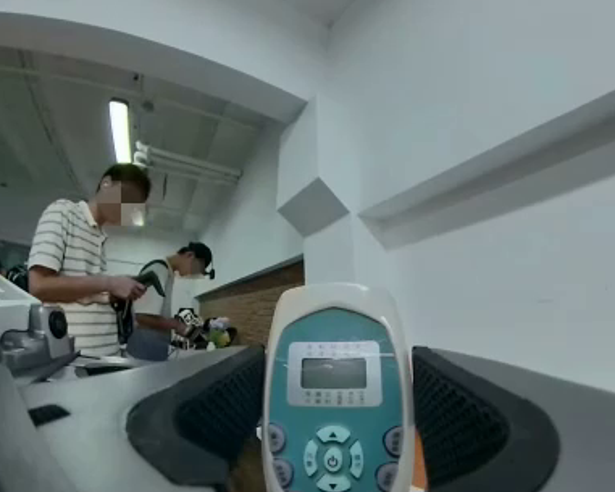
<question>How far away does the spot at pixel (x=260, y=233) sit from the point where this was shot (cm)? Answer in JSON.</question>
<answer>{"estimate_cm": 214.5}</answer>
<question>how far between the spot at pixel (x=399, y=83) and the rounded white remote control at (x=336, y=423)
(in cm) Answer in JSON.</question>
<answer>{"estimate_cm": 116.0}</answer>
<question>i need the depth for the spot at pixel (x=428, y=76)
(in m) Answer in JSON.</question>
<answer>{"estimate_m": 0.739}</answer>
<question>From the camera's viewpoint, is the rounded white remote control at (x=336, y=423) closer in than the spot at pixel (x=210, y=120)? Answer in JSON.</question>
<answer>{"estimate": true}</answer>
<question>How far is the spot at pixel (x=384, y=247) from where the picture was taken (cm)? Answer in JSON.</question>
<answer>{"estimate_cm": 105.7}</answer>
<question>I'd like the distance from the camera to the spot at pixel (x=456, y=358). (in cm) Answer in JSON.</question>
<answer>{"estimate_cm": 7.3}</answer>
